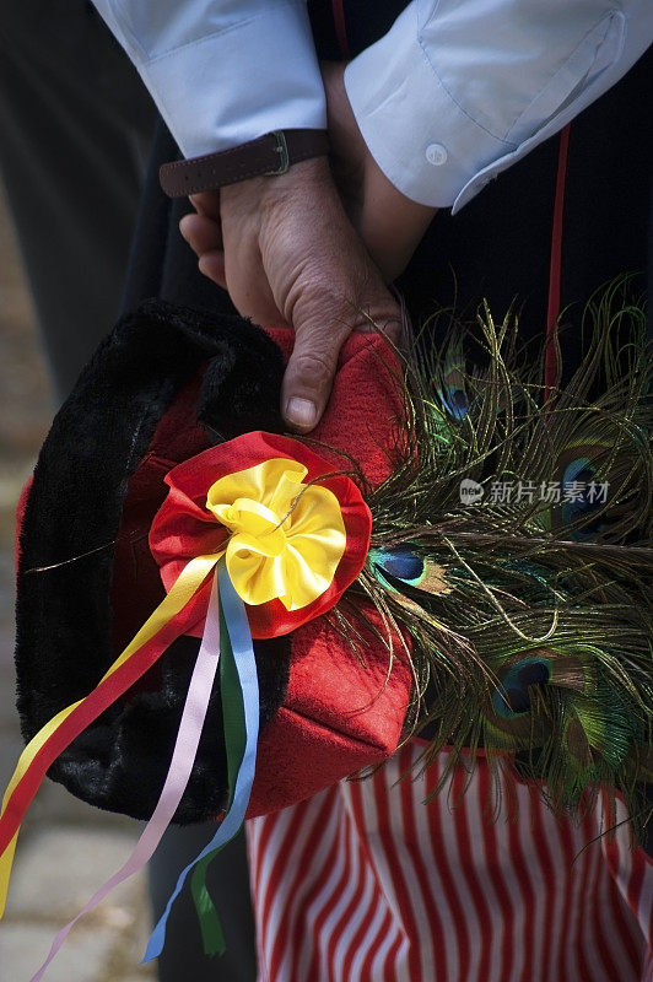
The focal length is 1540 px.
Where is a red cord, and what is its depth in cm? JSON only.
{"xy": [556, 266], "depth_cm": 80.0}
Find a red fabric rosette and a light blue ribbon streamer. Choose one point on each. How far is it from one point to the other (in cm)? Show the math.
Red fabric rosette: pixel (211, 537), depth ~ 69.3 cm
Light blue ribbon streamer: pixel (249, 751), depth ~ 65.2 cm
Gap across the image ~ 9.2 cm
Depth gap = 69.3 - 65.2 = 4.1 cm
Distance = sqrt(gap across the image**2 + depth gap**2) = sqrt(9.2**2 + 4.1**2) = 10.1 cm
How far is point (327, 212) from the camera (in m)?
0.819
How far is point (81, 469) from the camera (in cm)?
67.7
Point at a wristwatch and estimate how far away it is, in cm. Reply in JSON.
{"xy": [243, 162], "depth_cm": 83.7}
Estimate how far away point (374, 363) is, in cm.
74.8
